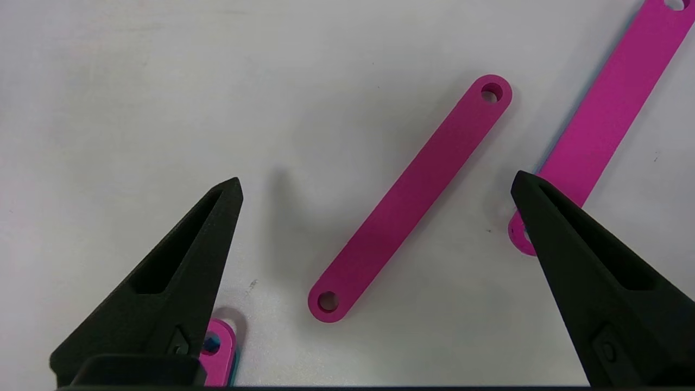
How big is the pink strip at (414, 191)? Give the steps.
Real size ≈ 12.7 cm
Edge pixels: (315, 317), (503, 79)
Apparent size = √((503 − 315)² + (317 − 79)²) = 303 px
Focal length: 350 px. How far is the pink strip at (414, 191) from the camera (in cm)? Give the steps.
Distance = focal length × real size ÷ apparent size = 350 × 12.7 ÷ 303 = 14.7 cm
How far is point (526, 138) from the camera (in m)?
0.153
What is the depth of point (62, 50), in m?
0.182
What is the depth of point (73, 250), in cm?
16.6
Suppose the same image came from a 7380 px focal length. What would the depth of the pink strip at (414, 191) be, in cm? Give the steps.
Distance = focal length × real size ÷ apparent size = 7380 × 12.7 ÷ 303 = 309.3 cm
